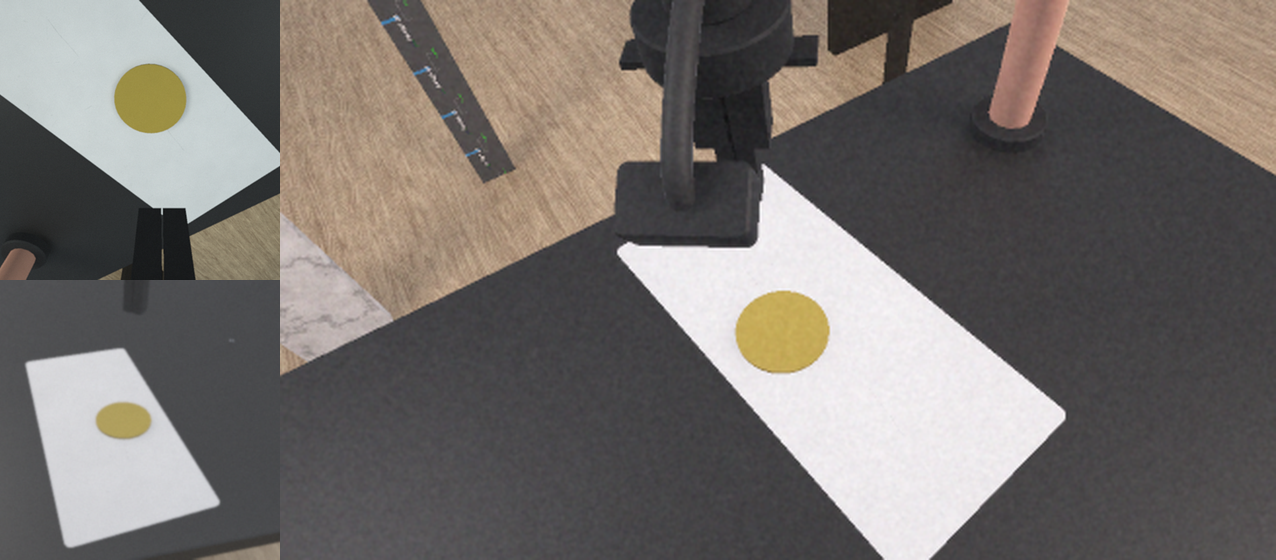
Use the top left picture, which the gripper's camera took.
Operator: Which one is more in the foreground, the spot at pixel (33, 125) or the spot at pixel (120, 8)?
Robot: the spot at pixel (120, 8)
Operator: Is the spot at pixel (264, 266) more in the foreground than the coaster at (150, 98)? Yes or no?
Robot: no
Operator: Guess how far the spot at pixel (112, 90) is from the lens.
Robot: 30.6cm
Operator: Quick one: depth of the spot at pixel (35, 203)?
Robot: 42.2cm
Operator: Find the distance between the spot at pixel (139, 119) and the camera.
Robot: 31.8cm
Operator: Find out if the spot at pixel (187, 61) is farther than 20cm from the camera
Yes or no?
Robot: yes
